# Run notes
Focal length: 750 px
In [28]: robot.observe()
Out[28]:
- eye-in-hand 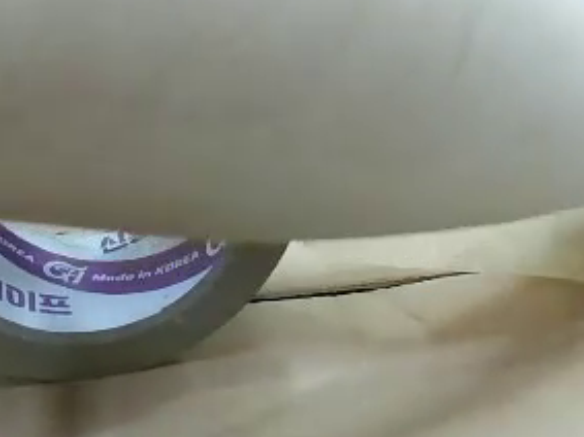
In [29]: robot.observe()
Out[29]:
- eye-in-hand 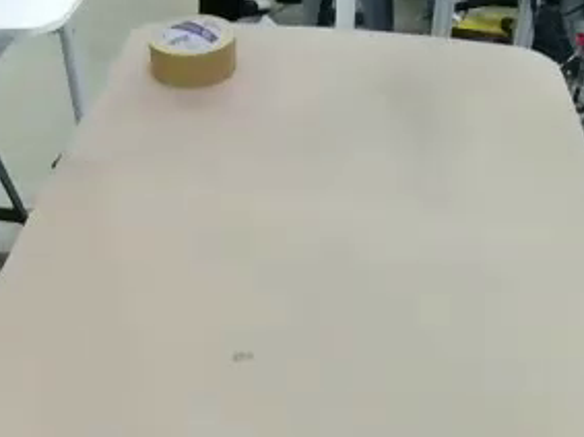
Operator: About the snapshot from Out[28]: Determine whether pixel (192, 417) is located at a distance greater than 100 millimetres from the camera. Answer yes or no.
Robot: yes
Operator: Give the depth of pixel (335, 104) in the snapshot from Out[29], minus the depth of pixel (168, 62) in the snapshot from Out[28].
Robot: 779 millimetres
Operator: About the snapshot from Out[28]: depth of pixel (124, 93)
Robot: 104 millimetres
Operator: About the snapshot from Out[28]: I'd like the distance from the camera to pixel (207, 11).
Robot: 102 millimetres
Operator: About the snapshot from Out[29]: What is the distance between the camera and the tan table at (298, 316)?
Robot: 631 millimetres
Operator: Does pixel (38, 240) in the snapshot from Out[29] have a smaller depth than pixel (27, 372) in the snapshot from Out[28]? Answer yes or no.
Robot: no
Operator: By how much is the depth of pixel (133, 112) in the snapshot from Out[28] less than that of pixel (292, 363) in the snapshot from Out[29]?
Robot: 486 millimetres
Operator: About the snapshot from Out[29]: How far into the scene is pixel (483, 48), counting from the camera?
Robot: 1004 millimetres
